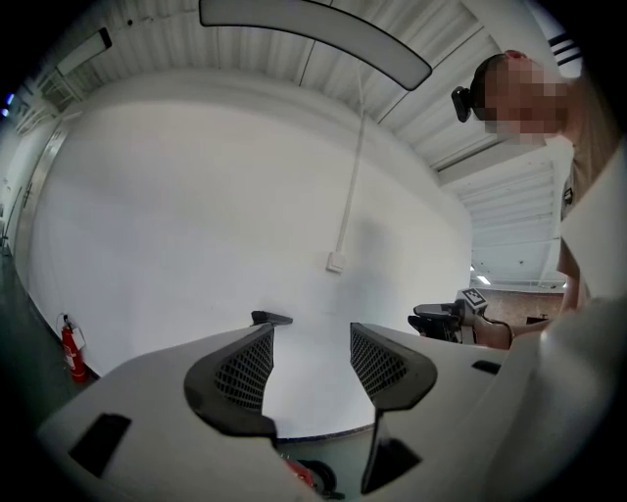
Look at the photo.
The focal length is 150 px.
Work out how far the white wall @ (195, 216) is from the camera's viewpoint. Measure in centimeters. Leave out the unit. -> 58.2
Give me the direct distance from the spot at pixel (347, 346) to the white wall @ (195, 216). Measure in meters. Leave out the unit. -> 1.047
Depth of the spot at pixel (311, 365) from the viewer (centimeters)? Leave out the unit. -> 68.1
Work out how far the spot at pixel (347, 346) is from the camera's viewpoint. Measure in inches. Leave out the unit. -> 29.6
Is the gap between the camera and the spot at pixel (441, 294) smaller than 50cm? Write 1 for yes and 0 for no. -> 0
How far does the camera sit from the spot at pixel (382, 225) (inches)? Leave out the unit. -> 35.6
